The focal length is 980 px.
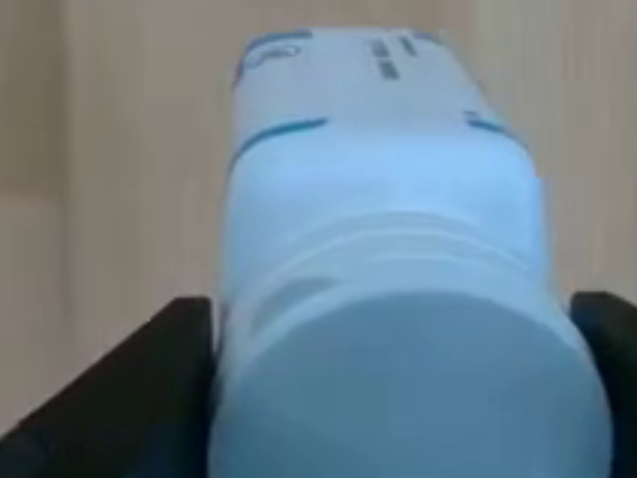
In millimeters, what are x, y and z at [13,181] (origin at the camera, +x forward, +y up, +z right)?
(291, 17, -92)

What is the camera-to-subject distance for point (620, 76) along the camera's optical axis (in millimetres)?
280

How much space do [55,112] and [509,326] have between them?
230 millimetres

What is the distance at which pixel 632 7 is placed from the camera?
278 mm

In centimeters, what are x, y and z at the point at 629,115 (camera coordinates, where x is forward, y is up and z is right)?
(28.3, 3.6, 9.0)

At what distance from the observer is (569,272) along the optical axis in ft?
0.94

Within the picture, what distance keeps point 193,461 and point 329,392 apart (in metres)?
0.01

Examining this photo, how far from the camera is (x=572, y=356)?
0.09 meters

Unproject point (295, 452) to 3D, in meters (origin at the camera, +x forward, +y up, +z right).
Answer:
(0.090, -0.019, -0.002)

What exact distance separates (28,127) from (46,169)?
1.4 centimetres

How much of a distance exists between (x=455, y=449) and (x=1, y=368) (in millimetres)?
238

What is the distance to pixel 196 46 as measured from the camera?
0.831 feet

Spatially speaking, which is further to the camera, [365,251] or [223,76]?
[223,76]

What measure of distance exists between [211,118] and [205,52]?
0.02m

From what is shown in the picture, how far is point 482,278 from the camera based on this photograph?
0.09 meters

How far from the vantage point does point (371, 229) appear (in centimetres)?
9.7

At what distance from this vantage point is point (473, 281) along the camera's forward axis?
0.290ft

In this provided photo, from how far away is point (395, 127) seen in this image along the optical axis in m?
0.11

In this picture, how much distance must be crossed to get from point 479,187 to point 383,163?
0.01 m
